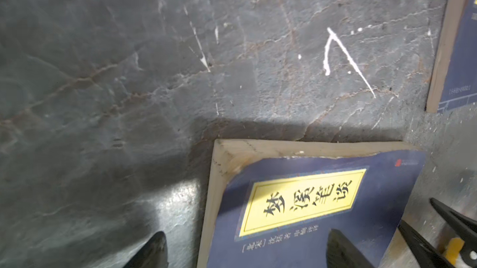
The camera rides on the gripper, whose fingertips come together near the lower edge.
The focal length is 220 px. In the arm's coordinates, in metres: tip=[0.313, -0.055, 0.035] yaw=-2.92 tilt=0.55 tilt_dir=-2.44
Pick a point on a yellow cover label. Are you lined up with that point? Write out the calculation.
Yellow cover label: at (291, 200)
Where the gripper would land: (233, 228)
Gap right in the picture ≈ 0.036 m
Gap up in the picture ≈ 0.003 m
Picture right, in the arm's axes = (cos(yaw), sin(yaw)) = (cos(-2.92), sin(-2.92)) = (-0.976, -0.220)
Picture up, in the arm's axes = (-sin(yaw), cos(yaw)) = (0.220, -0.976)
Move = gap right · picture right + gap up · picture up = 0.036 · (-0.976, -0.220) + 0.003 · (0.220, -0.976) = (-0.034, -0.011) m
Goal = tip + move = (0.313, -0.055) + (-0.034, -0.011) = (0.279, -0.066) m
Distance to move = √((-0.034)² + (-0.011)²) = 0.036 m
Lined up (within 0.02 m)? 0.036 ≥ 0.02, so no
